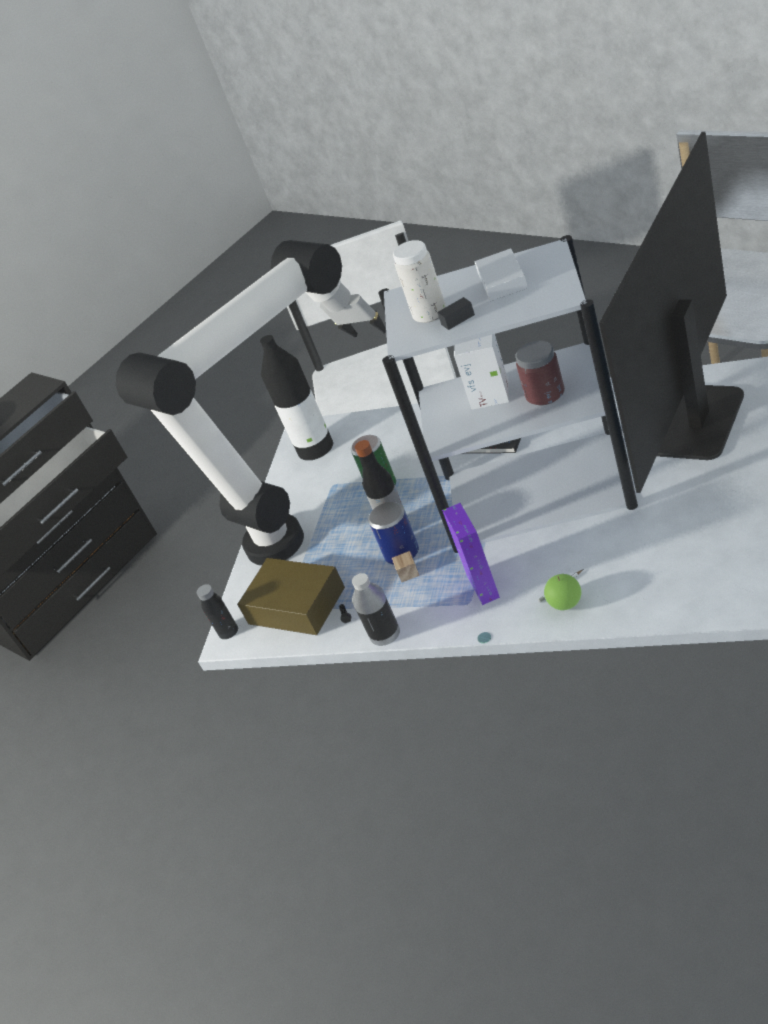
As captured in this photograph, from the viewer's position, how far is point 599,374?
1982 millimetres

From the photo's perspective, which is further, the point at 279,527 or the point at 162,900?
the point at 162,900

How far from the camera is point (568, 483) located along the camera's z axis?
228.4 cm

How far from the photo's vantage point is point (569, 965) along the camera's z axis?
2.508 metres

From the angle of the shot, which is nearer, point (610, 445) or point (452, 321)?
point (452, 321)

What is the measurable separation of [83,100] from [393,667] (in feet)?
9.739

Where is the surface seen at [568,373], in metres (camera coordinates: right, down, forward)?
(0.348, -0.261, 2.160)

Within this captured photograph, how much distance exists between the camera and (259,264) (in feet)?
17.707

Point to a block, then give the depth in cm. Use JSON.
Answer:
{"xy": [456, 313], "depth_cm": 195.6}

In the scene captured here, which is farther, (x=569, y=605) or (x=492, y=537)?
(x=492, y=537)

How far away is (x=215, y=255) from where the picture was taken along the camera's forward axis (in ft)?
18.284

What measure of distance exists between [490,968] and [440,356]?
1.798m

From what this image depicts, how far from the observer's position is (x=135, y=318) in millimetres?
5297

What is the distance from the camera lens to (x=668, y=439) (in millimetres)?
2288

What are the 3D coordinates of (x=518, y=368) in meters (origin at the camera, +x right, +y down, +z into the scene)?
(0.244, -0.261, 2.081)

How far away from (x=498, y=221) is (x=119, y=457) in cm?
208.1

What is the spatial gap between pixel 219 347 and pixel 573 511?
2.446ft

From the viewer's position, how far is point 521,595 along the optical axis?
211.5 cm
